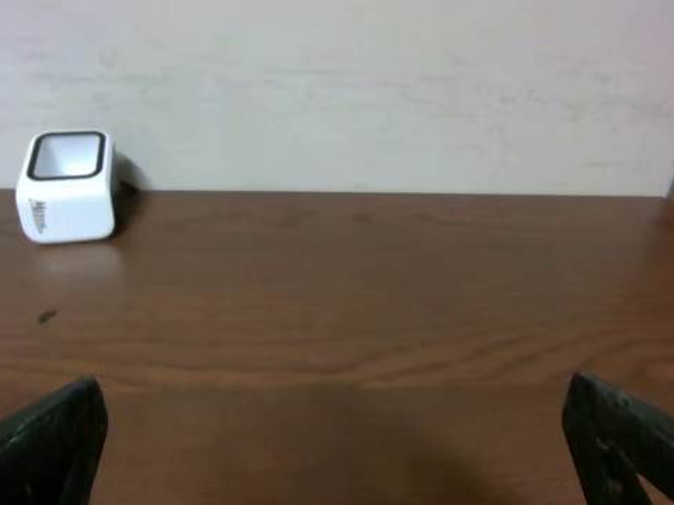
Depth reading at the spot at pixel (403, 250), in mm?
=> Around 491 mm
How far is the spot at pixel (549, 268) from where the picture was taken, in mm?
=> Around 471 mm
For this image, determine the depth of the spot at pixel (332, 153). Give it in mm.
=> Around 590 mm
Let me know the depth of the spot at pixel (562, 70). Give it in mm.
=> Around 560 mm
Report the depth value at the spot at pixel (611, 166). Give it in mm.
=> Around 628 mm
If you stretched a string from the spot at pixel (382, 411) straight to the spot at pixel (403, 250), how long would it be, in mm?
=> Around 220 mm
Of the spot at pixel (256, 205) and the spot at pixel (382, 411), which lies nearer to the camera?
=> The spot at pixel (382, 411)
